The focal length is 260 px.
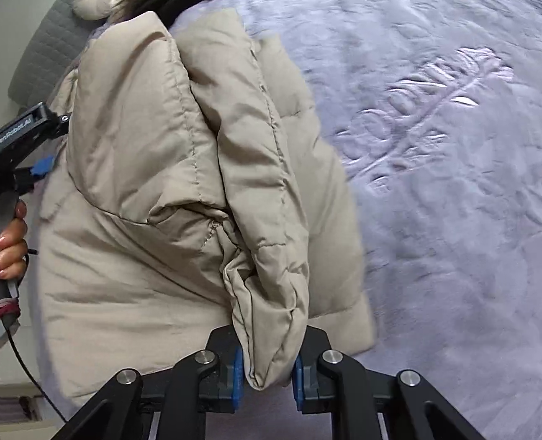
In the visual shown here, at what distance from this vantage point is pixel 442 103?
0.409 feet

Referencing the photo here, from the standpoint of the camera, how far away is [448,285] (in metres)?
0.107

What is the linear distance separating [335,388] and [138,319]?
0.396ft

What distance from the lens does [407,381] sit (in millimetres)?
59

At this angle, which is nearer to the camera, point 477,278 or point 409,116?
point 477,278

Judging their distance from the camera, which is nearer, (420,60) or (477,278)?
(477,278)

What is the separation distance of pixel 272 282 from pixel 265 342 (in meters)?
0.022

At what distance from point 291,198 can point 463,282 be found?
0.323 ft

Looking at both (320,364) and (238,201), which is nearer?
(320,364)

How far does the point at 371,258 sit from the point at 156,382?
118 millimetres

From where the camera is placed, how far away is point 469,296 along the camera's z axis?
0.098 metres

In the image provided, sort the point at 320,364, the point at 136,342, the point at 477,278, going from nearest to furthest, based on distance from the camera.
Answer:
the point at 320,364 → the point at 477,278 → the point at 136,342

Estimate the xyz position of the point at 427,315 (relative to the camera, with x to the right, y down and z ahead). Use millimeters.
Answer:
(80, 47, 107)

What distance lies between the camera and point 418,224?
12.3cm

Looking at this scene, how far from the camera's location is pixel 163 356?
0.401 feet

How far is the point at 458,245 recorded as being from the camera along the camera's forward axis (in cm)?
11.0

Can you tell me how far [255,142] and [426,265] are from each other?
105 mm

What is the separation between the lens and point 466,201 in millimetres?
110

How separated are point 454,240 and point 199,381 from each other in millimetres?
134

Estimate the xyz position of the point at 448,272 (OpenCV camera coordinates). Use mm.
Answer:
(92, 25, 109)

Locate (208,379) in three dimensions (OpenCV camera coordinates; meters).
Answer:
(-0.020, 0.049, 0.068)

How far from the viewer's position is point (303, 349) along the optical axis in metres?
0.081

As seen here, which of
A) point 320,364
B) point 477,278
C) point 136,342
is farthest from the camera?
point 136,342
